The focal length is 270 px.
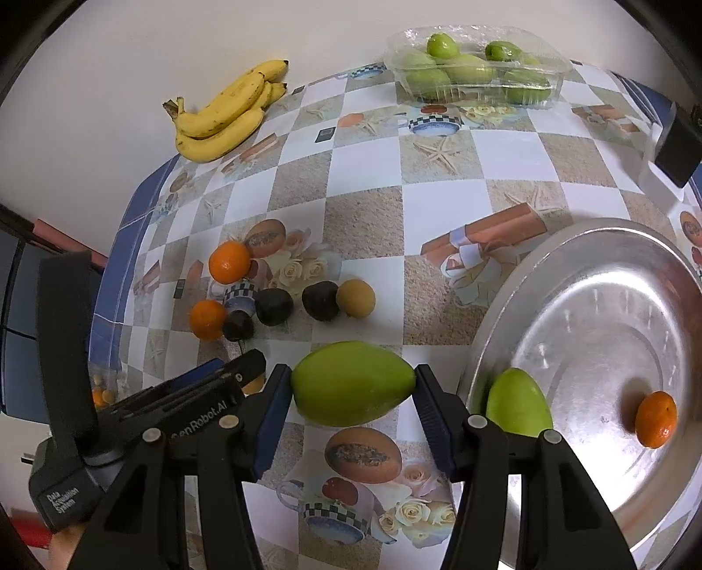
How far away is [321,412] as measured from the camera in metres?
0.103

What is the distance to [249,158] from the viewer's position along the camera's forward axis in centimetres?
29.4

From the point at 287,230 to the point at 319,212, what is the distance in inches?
1.33

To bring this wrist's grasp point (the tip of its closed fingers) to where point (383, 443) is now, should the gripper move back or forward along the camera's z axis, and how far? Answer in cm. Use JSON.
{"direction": "forward", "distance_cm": 2.5}

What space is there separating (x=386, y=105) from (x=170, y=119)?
17.35 inches

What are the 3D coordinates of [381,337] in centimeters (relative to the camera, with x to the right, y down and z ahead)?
(2.1, 2.3, 17.4)

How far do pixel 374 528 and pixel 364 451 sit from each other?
6.2cm

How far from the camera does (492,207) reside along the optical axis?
0.165 metres

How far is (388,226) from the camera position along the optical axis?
0.193 m

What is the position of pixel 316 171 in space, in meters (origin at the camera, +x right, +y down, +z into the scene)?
(-0.032, -0.125, 0.236)

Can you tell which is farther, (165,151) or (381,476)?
(165,151)

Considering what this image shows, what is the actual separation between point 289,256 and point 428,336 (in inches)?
5.13

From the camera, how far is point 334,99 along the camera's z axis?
0.271 metres

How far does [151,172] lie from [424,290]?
711 mm

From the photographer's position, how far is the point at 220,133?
303mm

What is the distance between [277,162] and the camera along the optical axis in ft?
0.868

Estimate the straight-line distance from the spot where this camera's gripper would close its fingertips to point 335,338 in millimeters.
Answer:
59

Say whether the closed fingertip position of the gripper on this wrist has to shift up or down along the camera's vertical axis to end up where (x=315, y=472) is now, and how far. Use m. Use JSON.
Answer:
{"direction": "down", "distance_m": 0.086}

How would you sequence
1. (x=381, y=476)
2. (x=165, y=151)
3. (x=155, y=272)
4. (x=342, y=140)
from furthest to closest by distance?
(x=165, y=151) → (x=155, y=272) → (x=342, y=140) → (x=381, y=476)

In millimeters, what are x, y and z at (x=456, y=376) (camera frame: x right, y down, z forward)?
(65, 46, 150)

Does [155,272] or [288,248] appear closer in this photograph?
[288,248]

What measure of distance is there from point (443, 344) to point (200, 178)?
405mm

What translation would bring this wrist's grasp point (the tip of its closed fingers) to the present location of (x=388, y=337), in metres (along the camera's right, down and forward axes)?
(0.024, -0.013, 0.044)

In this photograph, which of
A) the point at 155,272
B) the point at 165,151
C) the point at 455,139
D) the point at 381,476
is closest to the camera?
the point at 381,476

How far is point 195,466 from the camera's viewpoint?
59 mm

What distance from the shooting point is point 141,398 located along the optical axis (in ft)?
0.432
